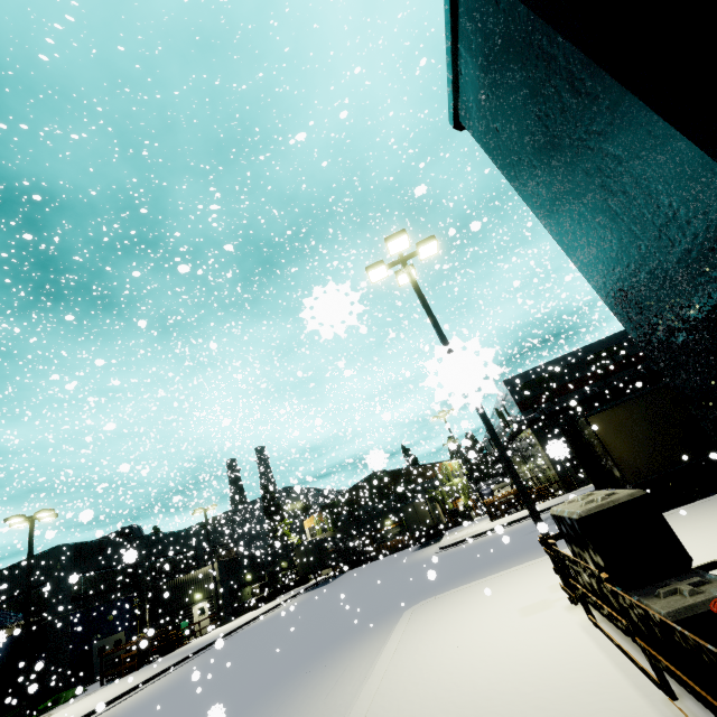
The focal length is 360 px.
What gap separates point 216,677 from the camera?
46.6ft

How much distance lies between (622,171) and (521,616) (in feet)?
29.7

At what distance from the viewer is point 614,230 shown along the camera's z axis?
5.21 feet

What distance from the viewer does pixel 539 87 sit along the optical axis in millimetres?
1656

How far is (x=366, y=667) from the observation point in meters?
8.98

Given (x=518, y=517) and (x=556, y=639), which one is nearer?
(x=556, y=639)

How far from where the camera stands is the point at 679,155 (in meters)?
1.16

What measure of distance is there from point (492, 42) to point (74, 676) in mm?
40726

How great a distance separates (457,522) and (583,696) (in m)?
39.8

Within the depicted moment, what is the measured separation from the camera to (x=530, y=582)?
9.70 metres

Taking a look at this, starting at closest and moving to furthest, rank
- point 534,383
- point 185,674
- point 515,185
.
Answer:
point 515,185 → point 185,674 → point 534,383

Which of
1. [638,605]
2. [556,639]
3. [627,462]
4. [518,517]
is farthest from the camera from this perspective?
[518,517]

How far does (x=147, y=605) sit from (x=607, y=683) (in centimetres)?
3947

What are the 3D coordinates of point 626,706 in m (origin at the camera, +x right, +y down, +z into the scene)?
(2.94, 3.81, 3.92)

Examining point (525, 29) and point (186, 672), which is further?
point (186, 672)

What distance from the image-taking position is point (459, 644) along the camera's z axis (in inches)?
289

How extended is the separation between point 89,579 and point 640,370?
50.5 metres

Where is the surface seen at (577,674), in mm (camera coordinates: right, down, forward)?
(2938, 4245, 4809)

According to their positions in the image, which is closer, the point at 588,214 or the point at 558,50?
the point at 558,50

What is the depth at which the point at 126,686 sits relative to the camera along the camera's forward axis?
61.7 ft

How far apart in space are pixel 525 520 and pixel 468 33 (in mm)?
28573

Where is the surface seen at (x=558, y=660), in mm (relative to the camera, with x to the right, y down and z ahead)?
(2979, 4497, 5340)

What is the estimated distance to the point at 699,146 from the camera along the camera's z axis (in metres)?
1.09
